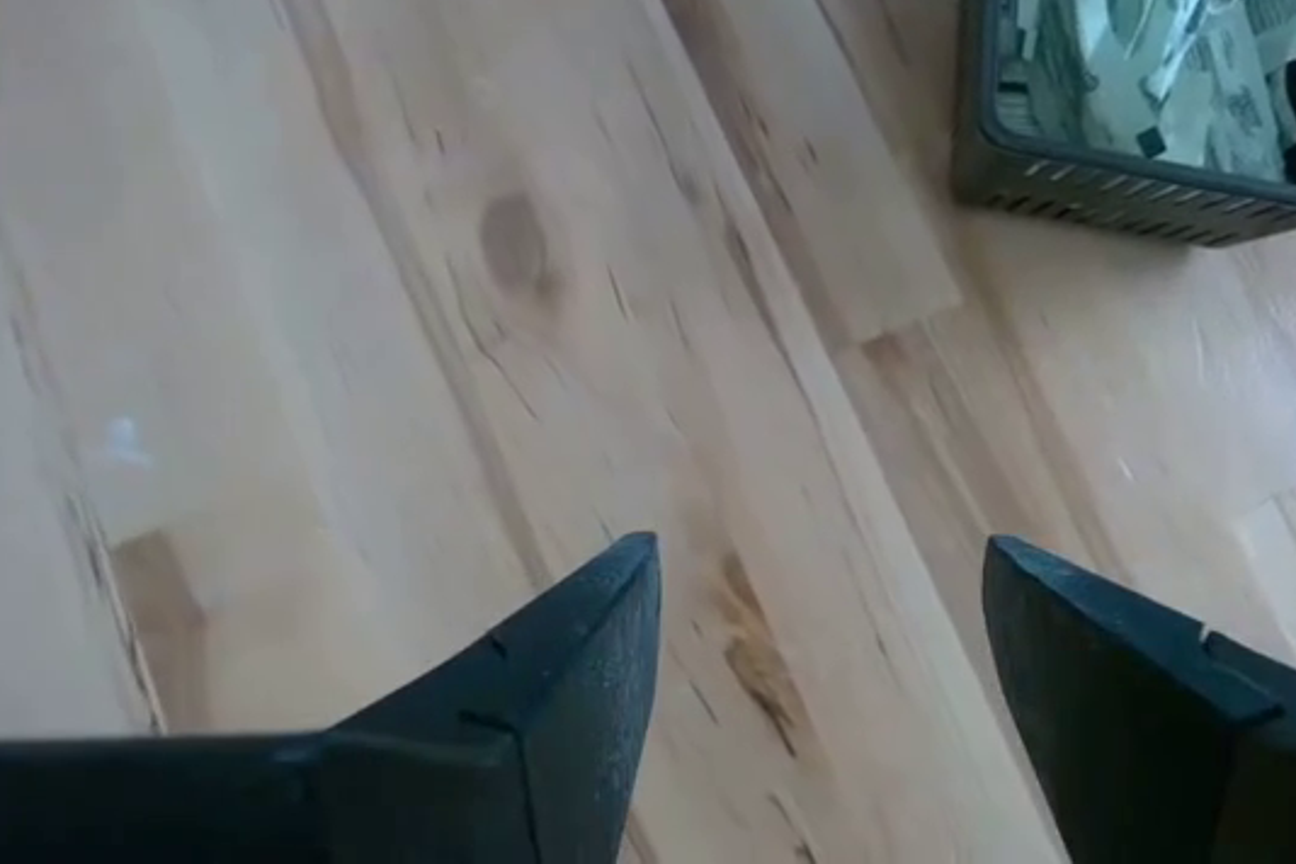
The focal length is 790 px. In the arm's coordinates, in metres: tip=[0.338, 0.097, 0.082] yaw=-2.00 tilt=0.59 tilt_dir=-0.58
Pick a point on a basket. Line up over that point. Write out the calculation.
Basket: at (1022, 173)
Going straight down, the gripper lands at: (765, 583)
Error right in the image ≈ 0.063 m
Error up in the image ≈ 0.101 m
Image right, in the arm's axes = (cos(yaw), sin(yaw)) = (cos(-2.00), sin(-2.00)) = (-0.416, -0.909)
Image up, in the arm's axes = (-sin(yaw), cos(yaw)) = (0.909, -0.416)
Move = error right × image right + error up × image up = 0.063 × (-0.416, -0.909) + 0.101 × (0.909, -0.416) = (0.066, -0.099) m
Target = tip + move = (0.338, 0.097) + (0.066, -0.099) = (0.404, -0.002) m
Length of the move = √(0.066² + (-0.099)²) = 0.119 m
Lined up before moving (within 0.02 m)? 0.119 ≥ 0.02, so no
